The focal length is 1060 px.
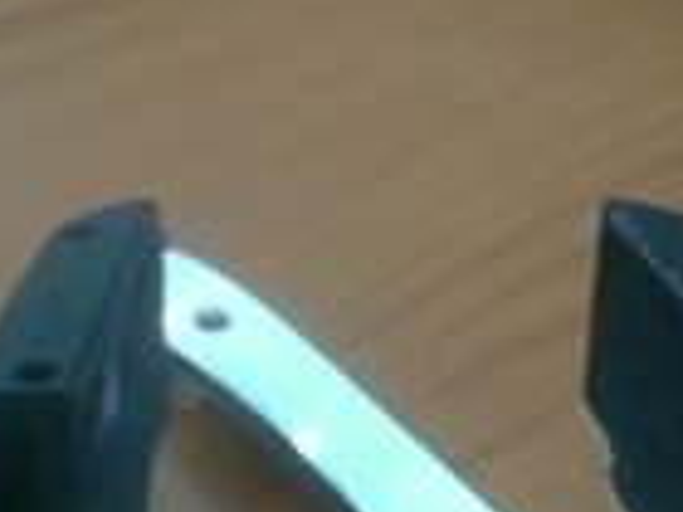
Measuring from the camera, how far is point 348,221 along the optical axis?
178 mm

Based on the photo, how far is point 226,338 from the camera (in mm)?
141

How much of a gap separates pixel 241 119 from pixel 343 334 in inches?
1.82

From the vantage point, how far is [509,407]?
16.4cm

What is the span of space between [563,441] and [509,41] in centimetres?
10.1

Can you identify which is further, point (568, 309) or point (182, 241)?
point (568, 309)

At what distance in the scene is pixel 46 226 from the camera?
0.155 metres

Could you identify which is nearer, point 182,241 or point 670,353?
point 670,353

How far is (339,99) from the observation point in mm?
197

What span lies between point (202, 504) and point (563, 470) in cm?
5.6

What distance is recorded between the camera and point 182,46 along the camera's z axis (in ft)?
0.627

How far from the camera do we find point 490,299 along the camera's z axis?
0.581ft

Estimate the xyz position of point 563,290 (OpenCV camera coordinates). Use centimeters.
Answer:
(3.8, 0.6, 18.5)

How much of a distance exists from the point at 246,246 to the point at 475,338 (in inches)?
1.55

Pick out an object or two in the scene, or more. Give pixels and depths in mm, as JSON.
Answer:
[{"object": "spoon handle", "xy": [392, 490], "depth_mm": 129}]

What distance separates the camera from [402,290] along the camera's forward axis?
172mm

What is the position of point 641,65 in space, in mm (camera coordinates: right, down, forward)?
(67, -43, 242)

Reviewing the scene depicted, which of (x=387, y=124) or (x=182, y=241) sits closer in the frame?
(x=182, y=241)
